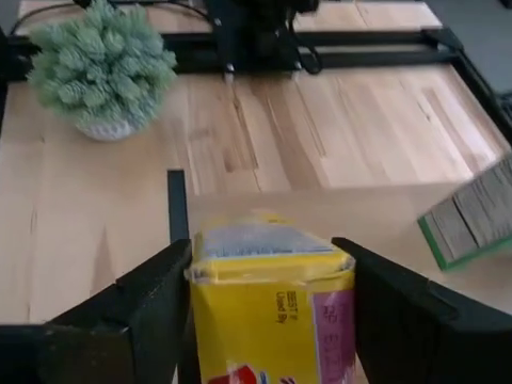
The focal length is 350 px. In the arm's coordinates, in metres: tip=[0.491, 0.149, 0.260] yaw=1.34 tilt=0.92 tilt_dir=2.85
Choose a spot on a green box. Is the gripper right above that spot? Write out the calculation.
Green box: pixel (501, 217)
Where the gripper would land: (218, 356)
Offset right in the picture ~ 0.155 m
Offset up in the picture ~ 0.053 m
Picture right, in the arm's axes = (cos(yaw), sin(yaw)) = (cos(1.34), sin(1.34)) = (0.229, 0.973)
Picture up, in the arm's axes = (-sin(yaw), cos(yaw)) = (-0.973, 0.229)
Move = offset right * picture right + offset up * picture up = 0.155 * (0.229, 0.973) + 0.053 * (-0.973, 0.229) = (-0.016, 0.163) m
Goal = tip + move = (0.491, 0.149) + (-0.016, 0.163) = (0.475, 0.312) m
Length of the move = sqrt((-0.016)**2 + 0.163**2) = 0.164 m
Lined up (within 0.02 m)? 0.164 >= 0.02, so no
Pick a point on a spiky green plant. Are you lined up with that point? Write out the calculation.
Spiky green plant: pixel (101, 76)
Where the gripper would land: (218, 356)
Offset right in the picture ~ -0.131 m
Offset up in the picture ~ 0.242 m
Picture right, in the arm's axes = (cos(yaw), sin(yaw)) = (cos(1.34), sin(1.34)) = (0.229, 0.973)
Picture up, in the arm's axes = (-sin(yaw), cos(yaw)) = (-0.973, 0.229)
Move = offset right * picture right + offset up * picture up = -0.131 * (0.229, 0.973) + 0.242 * (-0.973, 0.229) = (-0.265, -0.072) m
Goal = tip + move = (0.491, 0.149) + (-0.265, -0.072) = (0.226, 0.077) m
Length of the move = sqrt((-0.265)**2 + (-0.072)**2) = 0.275 m
Lined up (within 0.02 m)? 0.275 >= 0.02, so no
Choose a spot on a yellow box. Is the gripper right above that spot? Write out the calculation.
Yellow box: pixel (272, 275)
Where the gripper would land: (218, 356)
Offset right in the picture ~ -0.003 m
Offset up in the picture ~ -0.017 m, ignoring height (the point only appears above the landing spot because of the viewpoint)
Picture right, in the arm's axes = (cos(yaw), sin(yaw)) = (cos(1.34), sin(1.34)) = (0.229, 0.973)
Picture up, in the arm's axes = (-sin(yaw), cos(yaw)) = (-0.973, 0.229)
Move = offset right * picture right + offset up * picture up = -0.003 * (0.229, 0.973) + (-0.017) * (-0.973, 0.229) = (0.016, -0.007) m
Goal = tip + move = (0.491, 0.149) + (0.016, -0.007) = (0.507, 0.142) m
Length of the move = sqrt(0.016**2 + (-0.007)**2) = 0.017 m
Lined up (within 0.02 m)? 0.017 < 0.02, so yes
